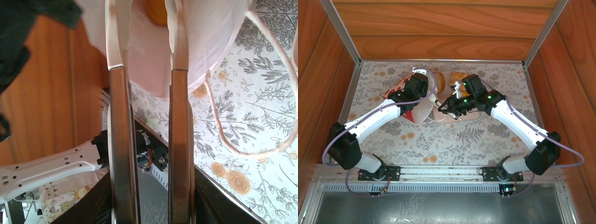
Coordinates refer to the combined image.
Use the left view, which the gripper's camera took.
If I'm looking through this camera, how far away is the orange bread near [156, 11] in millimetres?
290 mm
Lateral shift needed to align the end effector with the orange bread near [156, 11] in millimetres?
right 7 mm
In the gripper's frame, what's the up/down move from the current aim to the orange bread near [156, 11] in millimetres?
up 87 mm
